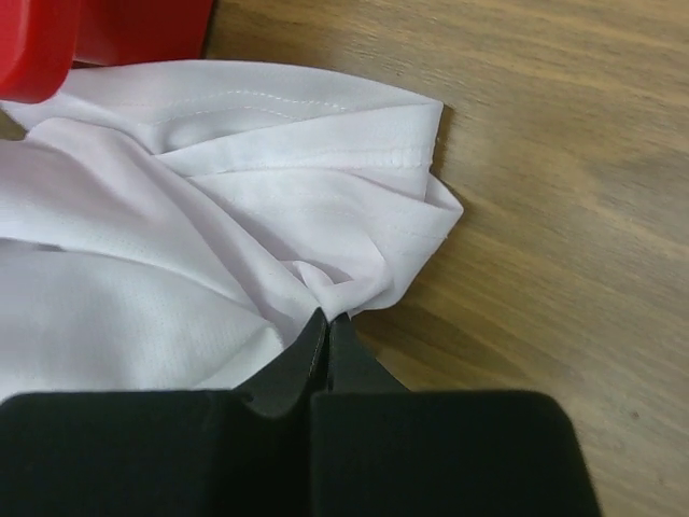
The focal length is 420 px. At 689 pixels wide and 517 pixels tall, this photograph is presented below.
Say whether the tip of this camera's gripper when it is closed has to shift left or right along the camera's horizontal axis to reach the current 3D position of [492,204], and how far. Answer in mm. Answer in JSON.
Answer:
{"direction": "right", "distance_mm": 53}

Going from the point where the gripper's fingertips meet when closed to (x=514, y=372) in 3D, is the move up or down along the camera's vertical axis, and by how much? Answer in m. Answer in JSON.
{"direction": "down", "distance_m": 0.019}

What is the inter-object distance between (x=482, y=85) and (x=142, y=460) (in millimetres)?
135

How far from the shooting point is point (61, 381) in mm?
137

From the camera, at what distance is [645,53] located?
115 millimetres

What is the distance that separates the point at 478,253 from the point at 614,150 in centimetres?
5.0

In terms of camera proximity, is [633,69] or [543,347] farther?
[543,347]

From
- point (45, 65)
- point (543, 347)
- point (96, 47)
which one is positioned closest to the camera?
point (45, 65)

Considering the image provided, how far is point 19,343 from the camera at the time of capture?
5.41 inches

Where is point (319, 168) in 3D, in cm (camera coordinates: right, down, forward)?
(-1.0, -3.1, 14.4)

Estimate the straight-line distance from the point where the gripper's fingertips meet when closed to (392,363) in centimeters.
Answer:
3.4

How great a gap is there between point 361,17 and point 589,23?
0.069 m

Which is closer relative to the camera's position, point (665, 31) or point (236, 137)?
point (665, 31)

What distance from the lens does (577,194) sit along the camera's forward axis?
12.8cm

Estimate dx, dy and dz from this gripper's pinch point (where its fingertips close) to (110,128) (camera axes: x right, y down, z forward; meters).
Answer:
(-0.081, -0.068, 0.004)

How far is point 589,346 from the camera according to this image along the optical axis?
0.136 m

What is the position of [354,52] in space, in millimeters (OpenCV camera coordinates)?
(2, -71, 144)

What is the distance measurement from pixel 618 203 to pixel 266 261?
112mm

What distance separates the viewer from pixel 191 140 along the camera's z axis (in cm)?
15.2

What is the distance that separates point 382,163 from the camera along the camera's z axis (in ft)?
0.457

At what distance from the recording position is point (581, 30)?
12.0cm

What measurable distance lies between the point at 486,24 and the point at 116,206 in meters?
0.134

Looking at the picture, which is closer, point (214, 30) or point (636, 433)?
point (636, 433)

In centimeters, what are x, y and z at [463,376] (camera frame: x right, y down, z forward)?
(4.2, 4.2, 15.3)

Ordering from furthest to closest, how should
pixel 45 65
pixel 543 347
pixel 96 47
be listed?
pixel 543 347, pixel 96 47, pixel 45 65

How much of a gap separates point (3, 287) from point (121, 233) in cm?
4.6

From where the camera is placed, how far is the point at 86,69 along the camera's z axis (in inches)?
5.62
